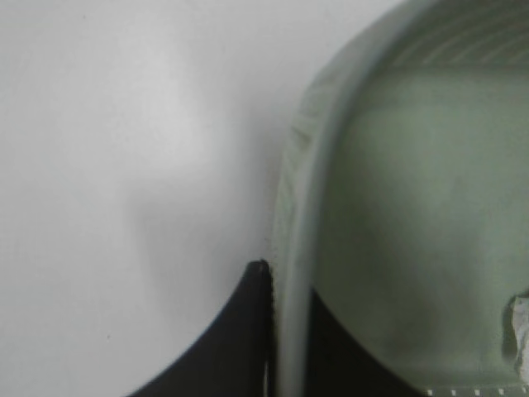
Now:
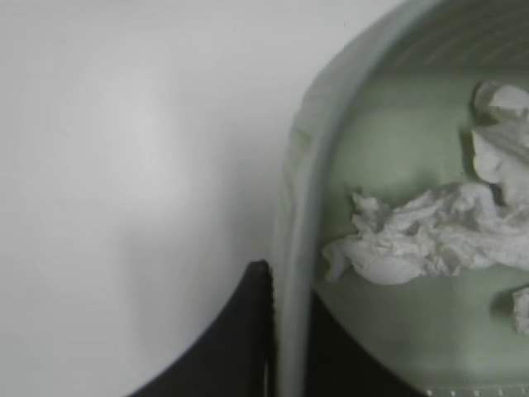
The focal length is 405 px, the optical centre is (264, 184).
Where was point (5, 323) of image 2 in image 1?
[17, 243]
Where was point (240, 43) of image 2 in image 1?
out of view
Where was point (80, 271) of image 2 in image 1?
[85, 183]
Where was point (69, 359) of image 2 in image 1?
[89, 273]
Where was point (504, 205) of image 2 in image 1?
out of view
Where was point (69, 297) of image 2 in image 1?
[79, 211]
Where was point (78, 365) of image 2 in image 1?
[98, 279]
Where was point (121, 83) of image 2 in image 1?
out of view
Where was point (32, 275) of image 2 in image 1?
[36, 190]
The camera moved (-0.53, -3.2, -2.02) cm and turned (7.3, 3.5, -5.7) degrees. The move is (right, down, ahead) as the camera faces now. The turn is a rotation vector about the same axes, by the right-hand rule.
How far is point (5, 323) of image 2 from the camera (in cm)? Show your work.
Same point in image 1: (17, 243)
Lens distortion: small
With the camera's turn undone = (17, 243) rotated by (-7.3, -3.5, 5.7) degrees = (-33, 272)
Disparity in y = 272 - 323 = -51 px
Pixels from centre = 272 - 184 = 88 px
Depth = (focal length * move down - pixels from centre * move ahead) / disparity = (405 * (-3.2) - 88 * (-2.02)) / (-51) = (-1296 - (-177.76)) / (-51) = -1118.24 / (-51) = 21.9 cm
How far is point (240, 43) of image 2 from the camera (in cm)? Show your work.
Same point in image 1: out of view, so can't triangulate
Depth ≈ 23.3 cm
